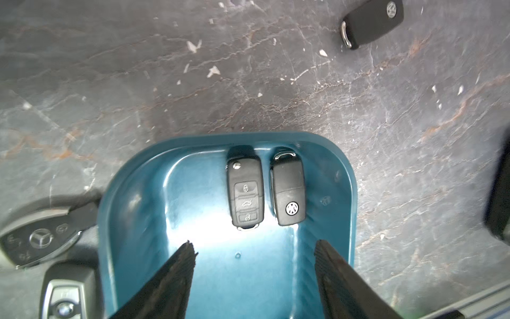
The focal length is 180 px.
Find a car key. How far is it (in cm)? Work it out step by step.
Position in the image: (243, 168)
Edges: (243, 157), (249, 228)
Span in pixels = √((249 − 243)² + (228 − 157)²) = 71 px
Physical span ≈ 6.3 cm
Distance from the camera = focal length × physical span ÷ span in pixels = 180 × 6.3 ÷ 71 = 16.0 cm
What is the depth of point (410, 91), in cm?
21.2
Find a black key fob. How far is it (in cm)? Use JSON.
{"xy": [374, 19], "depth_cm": 17.1}
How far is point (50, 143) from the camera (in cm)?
13.7
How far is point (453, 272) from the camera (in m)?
0.279
